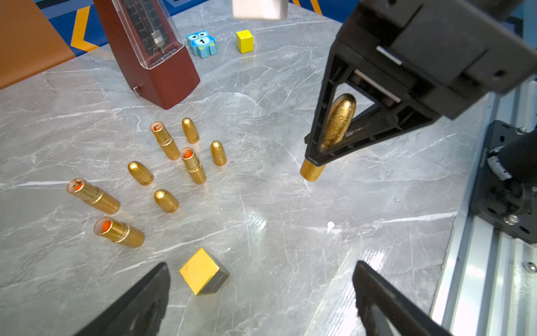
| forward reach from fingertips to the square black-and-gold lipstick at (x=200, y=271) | 32 mm |
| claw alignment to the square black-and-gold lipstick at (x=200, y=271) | left: 48 mm, then down: 46 mm |
